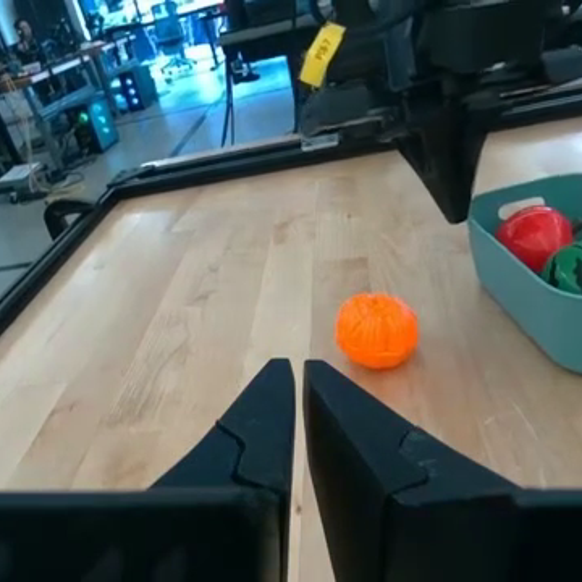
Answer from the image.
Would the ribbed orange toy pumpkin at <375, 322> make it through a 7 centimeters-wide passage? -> yes
